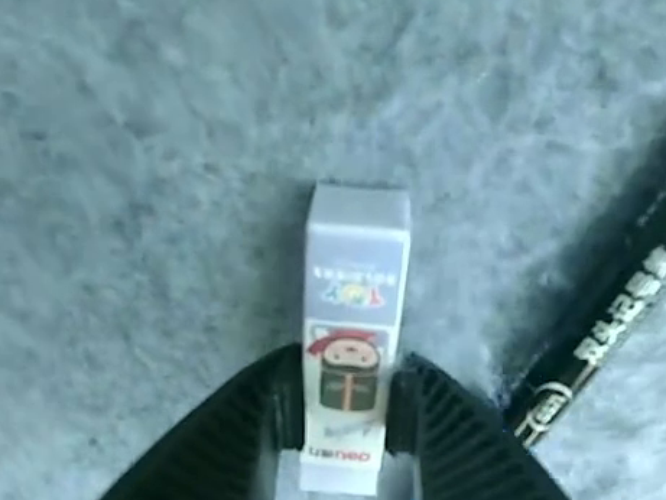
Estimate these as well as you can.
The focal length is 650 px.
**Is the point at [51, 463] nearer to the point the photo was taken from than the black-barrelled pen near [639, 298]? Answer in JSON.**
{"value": false}

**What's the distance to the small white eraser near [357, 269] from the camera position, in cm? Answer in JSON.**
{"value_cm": 9.8}

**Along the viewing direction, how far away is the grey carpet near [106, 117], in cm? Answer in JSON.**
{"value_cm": 10.7}

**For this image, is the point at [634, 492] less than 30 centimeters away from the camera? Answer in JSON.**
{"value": true}

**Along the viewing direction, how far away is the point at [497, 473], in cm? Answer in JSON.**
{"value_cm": 9.3}

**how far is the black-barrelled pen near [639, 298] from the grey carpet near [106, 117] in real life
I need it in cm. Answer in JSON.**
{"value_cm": 9.0}

